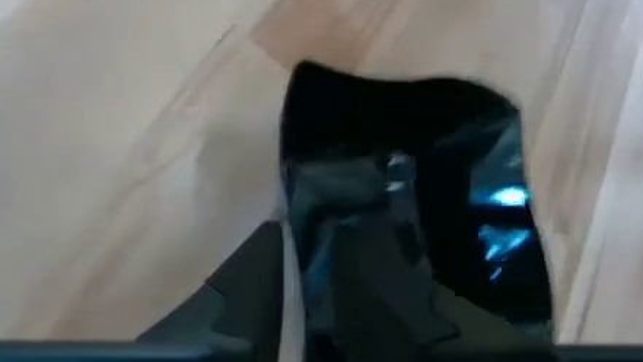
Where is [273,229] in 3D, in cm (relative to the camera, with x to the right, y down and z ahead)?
(-1.1, 1.0, 10.1)

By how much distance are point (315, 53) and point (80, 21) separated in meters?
0.072

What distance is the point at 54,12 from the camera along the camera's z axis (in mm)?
115

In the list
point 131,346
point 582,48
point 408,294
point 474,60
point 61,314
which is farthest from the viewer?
point 582,48

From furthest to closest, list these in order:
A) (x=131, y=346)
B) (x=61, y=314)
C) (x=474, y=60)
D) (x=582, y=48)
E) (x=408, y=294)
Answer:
(x=582, y=48), (x=474, y=60), (x=61, y=314), (x=408, y=294), (x=131, y=346)

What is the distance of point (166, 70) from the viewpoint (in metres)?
0.129

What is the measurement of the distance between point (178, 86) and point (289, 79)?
1.42 inches

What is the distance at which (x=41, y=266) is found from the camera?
0.106 m

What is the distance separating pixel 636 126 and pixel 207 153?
21.6 centimetres

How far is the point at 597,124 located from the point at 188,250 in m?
0.196

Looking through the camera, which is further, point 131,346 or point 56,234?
point 56,234

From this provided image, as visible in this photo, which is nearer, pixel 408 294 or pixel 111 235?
pixel 408 294

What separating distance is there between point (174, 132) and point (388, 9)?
95mm

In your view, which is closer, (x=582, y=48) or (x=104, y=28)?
(x=104, y=28)

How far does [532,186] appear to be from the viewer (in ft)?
0.652

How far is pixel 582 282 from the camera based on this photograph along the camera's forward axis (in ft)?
0.670

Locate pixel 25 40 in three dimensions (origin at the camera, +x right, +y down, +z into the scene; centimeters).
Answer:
(-7.5, -3.6, 11.1)

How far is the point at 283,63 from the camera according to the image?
0.149m

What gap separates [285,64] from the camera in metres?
0.149

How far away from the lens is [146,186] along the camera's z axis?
121 millimetres

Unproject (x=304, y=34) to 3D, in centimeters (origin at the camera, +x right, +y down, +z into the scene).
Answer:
(-0.6, -4.8, 15.4)

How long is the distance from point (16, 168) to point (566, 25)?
9.20 inches

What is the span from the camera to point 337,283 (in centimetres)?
9.7
